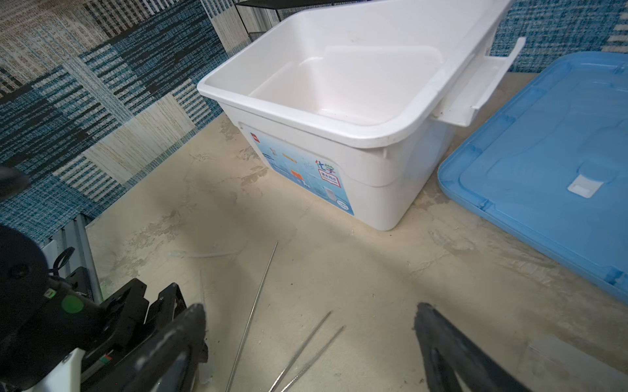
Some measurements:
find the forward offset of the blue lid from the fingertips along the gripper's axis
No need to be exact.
0.18 m
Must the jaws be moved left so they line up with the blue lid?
no
